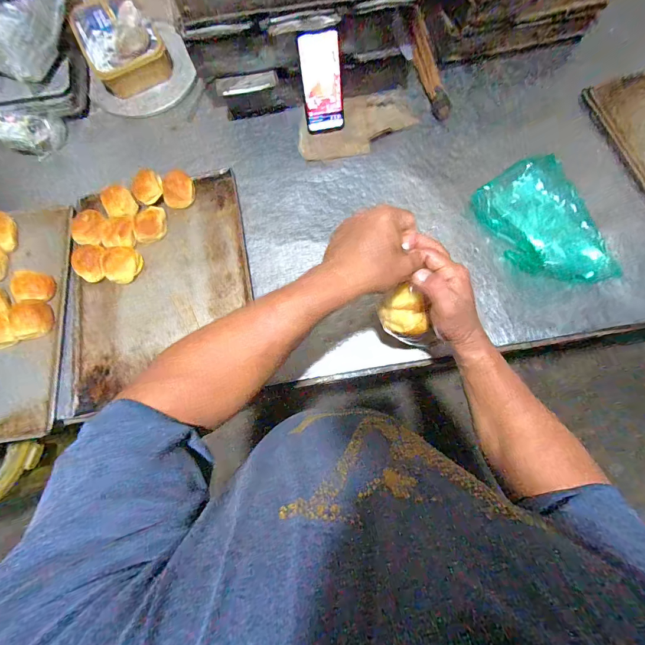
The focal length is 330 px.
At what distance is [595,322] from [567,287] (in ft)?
0.25

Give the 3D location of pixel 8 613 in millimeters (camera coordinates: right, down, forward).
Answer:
(-130, 120, 137)

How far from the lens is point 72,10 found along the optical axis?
738 millimetres

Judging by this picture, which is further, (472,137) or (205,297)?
(472,137)

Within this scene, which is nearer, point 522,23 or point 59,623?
point 59,623

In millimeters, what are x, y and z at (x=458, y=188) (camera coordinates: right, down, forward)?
(275, -271, 673)

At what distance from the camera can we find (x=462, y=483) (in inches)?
11.05

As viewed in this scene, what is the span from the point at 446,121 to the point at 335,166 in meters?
0.27

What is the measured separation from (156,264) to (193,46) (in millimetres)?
392

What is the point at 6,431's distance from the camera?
558mm

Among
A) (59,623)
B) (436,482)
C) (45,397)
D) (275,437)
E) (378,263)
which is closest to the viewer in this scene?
(59,623)

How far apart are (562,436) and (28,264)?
90.7cm

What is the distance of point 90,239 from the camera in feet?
2.12

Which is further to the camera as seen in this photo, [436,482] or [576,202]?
[576,202]

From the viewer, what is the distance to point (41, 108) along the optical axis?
69.4 centimetres

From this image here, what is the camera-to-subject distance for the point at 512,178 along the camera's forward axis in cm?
63.8

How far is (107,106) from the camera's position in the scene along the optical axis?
30.85 inches

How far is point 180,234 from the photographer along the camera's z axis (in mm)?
666

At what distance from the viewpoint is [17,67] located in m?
0.64

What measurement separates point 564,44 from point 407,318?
78.8 cm

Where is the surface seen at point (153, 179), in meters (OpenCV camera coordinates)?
(-0.341, -0.289, 0.671)

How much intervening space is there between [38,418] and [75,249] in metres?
0.31

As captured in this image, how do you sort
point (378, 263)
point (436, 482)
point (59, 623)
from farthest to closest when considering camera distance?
1. point (378, 263)
2. point (436, 482)
3. point (59, 623)
